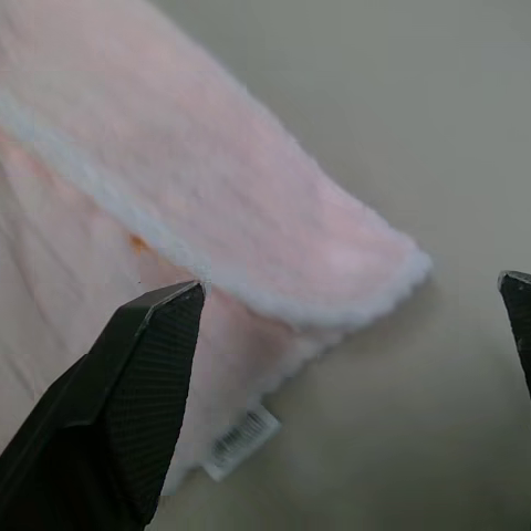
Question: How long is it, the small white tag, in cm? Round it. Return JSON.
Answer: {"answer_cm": 2}

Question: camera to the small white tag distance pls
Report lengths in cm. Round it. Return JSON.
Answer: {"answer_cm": 12}

